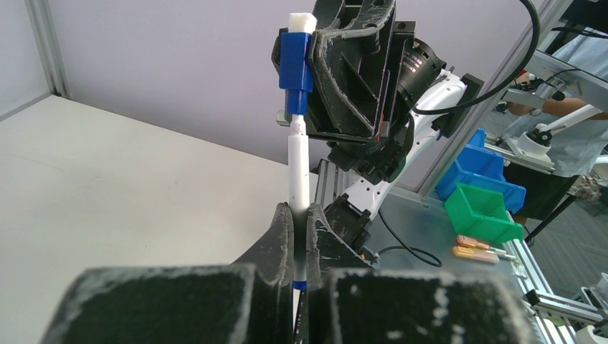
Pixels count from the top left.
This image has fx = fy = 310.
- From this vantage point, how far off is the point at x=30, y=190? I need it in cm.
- 55.4 centimetres.
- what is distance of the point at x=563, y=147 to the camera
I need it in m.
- 1.162 metres.
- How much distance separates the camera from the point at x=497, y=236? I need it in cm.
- 76.9 centimetres.
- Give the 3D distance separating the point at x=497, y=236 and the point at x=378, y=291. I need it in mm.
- 889 millimetres.
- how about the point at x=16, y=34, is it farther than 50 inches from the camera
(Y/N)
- N.
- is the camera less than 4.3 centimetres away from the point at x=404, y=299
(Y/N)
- Y.
